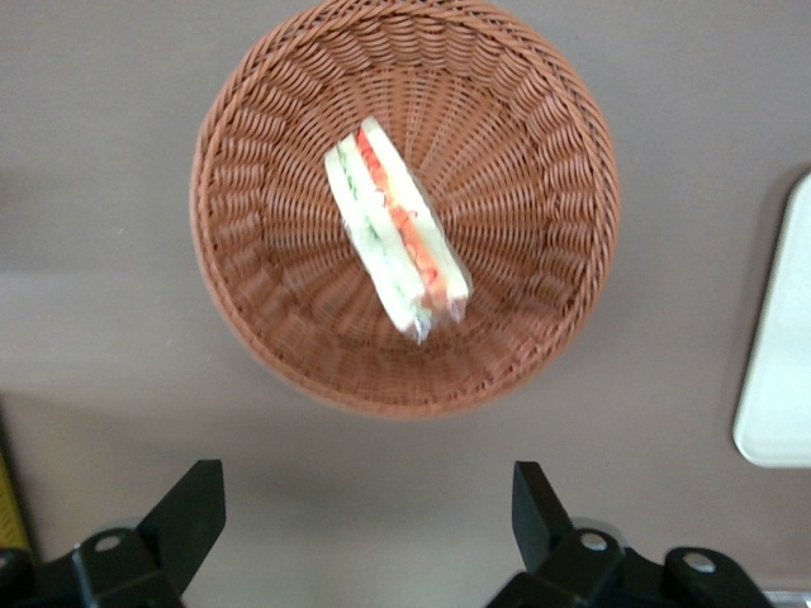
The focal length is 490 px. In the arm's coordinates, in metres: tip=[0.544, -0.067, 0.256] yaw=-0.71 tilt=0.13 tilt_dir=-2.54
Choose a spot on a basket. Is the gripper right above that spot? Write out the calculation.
Basket: pixel (488, 114)
Spot straight below the gripper: (402, 285)
Gap right in the image ≈ 0.064 m
Gap up in the image ≈ 0.131 m
Image right, in the arm's axes = (cos(yaw), sin(yaw)) = (cos(-0.71), sin(-0.71)) = (0.758, -0.652)
Image up, in the arm's axes = (-sin(yaw), cos(yaw)) = (0.652, 0.758)
Move = gap right · image right + gap up · image up = 0.064 · (0.758, -0.652) + 0.131 · (0.652, 0.758) = (0.134, 0.058) m
New position = tip + move = (0.544, -0.067) + (0.134, 0.058) = (0.678, -0.009) m
Length of the move = √(0.134² + 0.058²) = 0.146 m
Lined up (within 0.02 m)? 0.146 ≥ 0.02, so no
